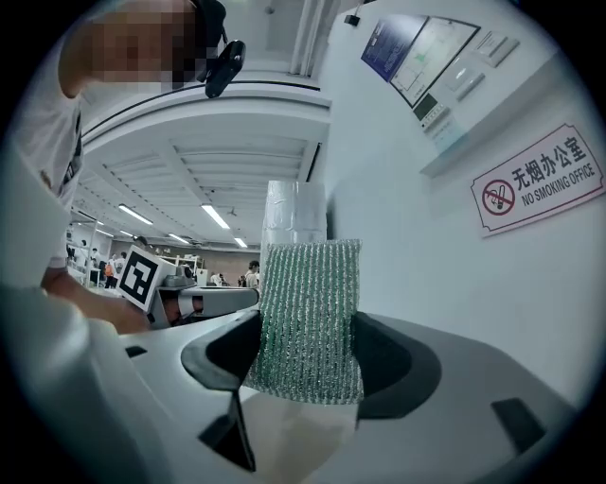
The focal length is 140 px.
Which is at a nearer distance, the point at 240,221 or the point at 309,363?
the point at 309,363

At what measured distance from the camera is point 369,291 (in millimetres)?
479

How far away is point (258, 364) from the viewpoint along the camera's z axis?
7.4cm

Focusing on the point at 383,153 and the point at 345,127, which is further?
the point at 345,127

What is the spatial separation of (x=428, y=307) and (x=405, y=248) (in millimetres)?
166

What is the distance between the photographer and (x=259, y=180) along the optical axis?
6.991ft

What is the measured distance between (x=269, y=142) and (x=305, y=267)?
1.911m

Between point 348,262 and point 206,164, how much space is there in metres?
2.478

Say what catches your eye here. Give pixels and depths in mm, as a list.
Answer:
- scrubber (310, 318): 85 mm

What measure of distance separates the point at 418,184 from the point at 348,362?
0.430 m

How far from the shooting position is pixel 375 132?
469 millimetres

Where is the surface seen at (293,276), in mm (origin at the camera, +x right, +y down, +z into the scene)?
(-9, 24, 100)

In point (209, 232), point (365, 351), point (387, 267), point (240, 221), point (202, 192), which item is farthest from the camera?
point (209, 232)

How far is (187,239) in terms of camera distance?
4737 mm

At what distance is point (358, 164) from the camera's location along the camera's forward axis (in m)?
0.619

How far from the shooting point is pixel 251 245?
5495mm

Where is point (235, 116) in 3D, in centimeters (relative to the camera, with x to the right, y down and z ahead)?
(-60.2, -109.2, 92.3)

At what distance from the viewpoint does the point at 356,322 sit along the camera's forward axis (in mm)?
77
